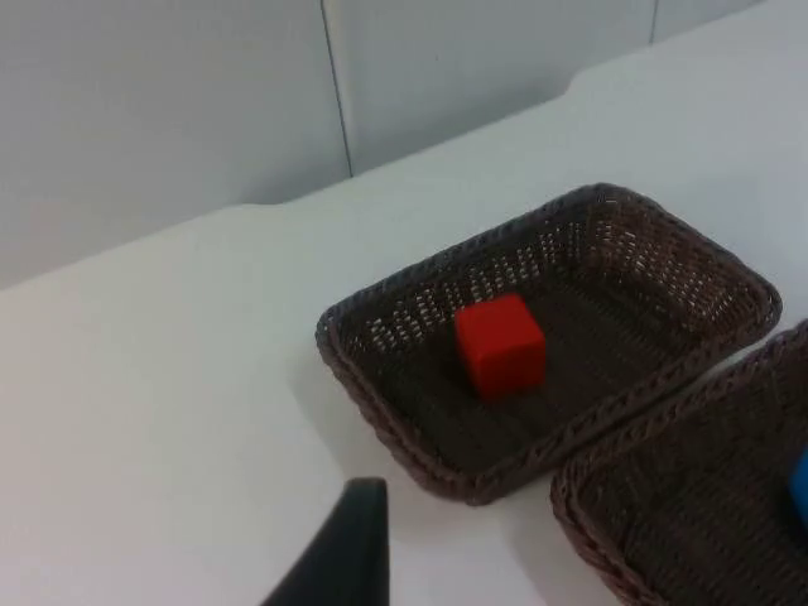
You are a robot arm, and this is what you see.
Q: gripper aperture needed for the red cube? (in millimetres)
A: About 57 millimeters
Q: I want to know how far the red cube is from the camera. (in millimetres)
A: About 532 millimeters
